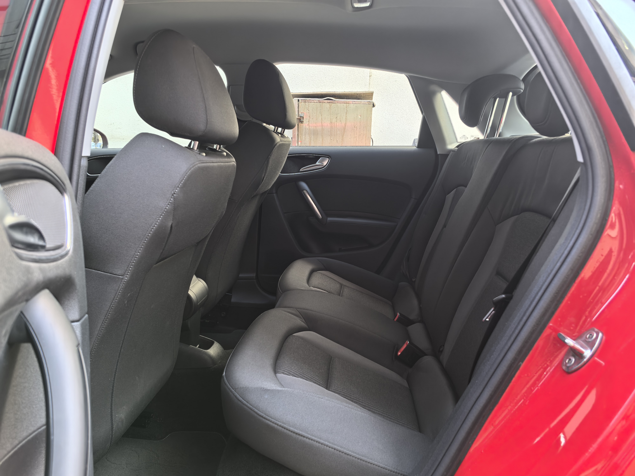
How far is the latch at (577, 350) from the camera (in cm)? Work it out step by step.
Endpoints: (601, 331), (564, 370)
True size ≈ 7.4 cm
Apparent size = √((601 − 564)² + (370 − 331)²) = 54 px
Focal length ≈ 500 px
Distance from the camera = focal length × true size ÷ apparent size = 500 × 7.4 ÷ 54 = 68.5 cm
